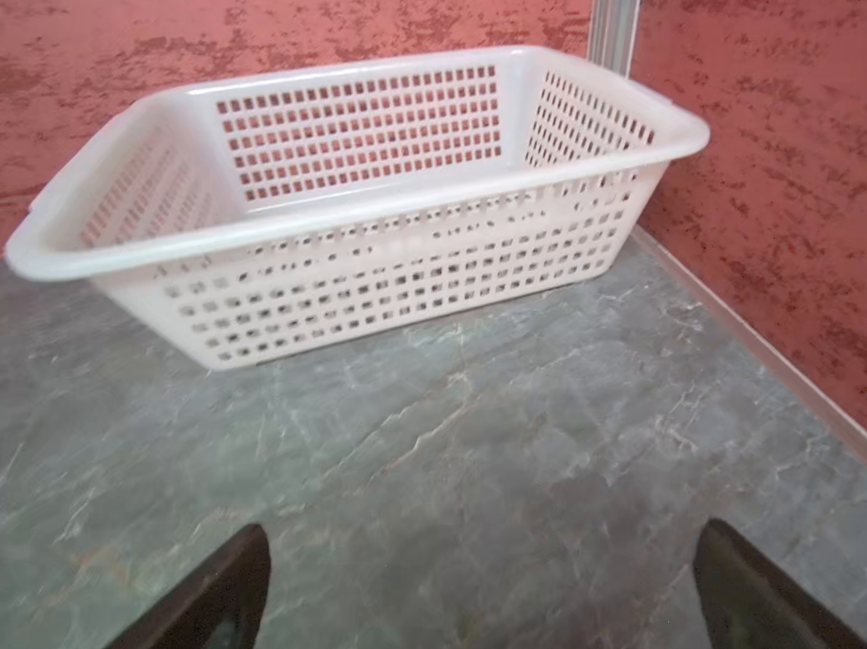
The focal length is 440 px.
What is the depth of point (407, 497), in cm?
20.5
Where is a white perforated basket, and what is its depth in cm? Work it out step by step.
Position in the image: (364, 248)
Opposite edges: (9, 263), (708, 136)
Apparent size = √((708 - 9)² + (263 - 136)²) = 710 px
Physical size ≈ 32.6 cm
Distance = focal length · physical size / apparent size = 440 · 32.6 / 710 = 20.2 cm
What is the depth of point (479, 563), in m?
0.183
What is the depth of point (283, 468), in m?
0.219
